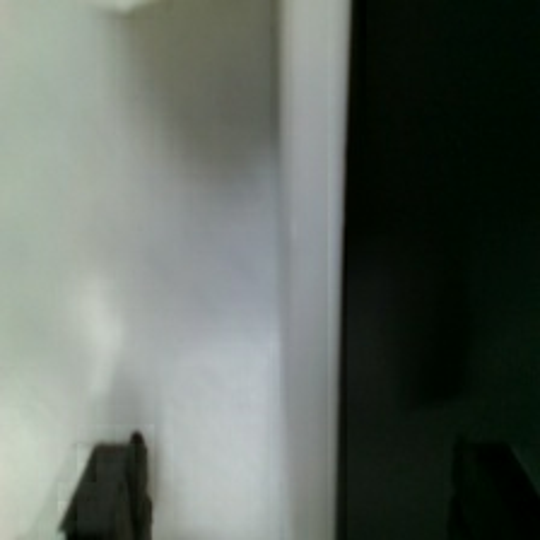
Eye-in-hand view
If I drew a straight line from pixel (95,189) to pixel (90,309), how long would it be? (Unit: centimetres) Around 1.5 cm.
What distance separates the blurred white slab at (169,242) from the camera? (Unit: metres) Around 0.079 m.
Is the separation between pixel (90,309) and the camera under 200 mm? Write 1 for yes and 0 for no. 1
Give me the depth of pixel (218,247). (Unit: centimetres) Around 8.0 cm.
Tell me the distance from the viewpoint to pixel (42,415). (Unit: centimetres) Around 8.5 cm.
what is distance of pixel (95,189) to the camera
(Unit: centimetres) Around 7.5 cm.
